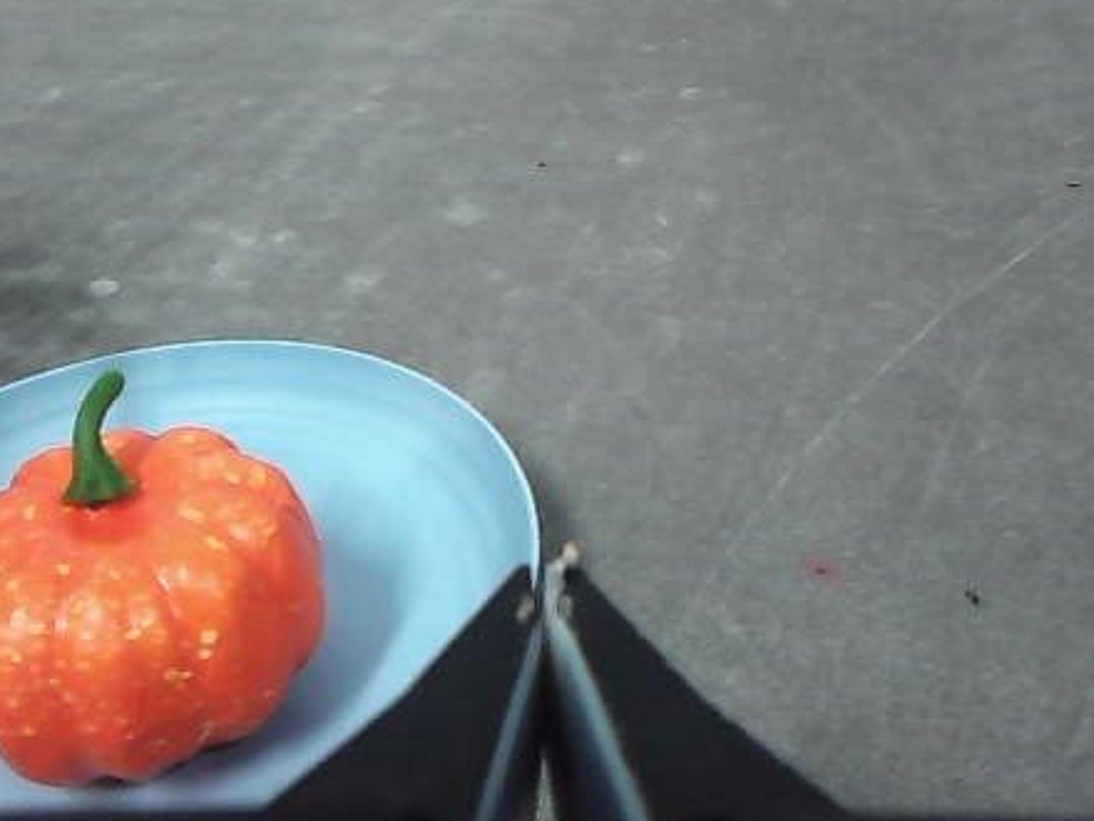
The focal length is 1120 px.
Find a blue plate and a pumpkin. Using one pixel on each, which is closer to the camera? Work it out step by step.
Blue plate: at (406, 468), depth ≈ 32.6 cm
Pumpkin: at (125, 600), depth ≈ 22.3 cm
Depths: 22.3 < 32.6
Closer: pumpkin
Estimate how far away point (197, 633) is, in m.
0.22
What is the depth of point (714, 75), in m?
0.59
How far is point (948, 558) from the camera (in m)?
0.29
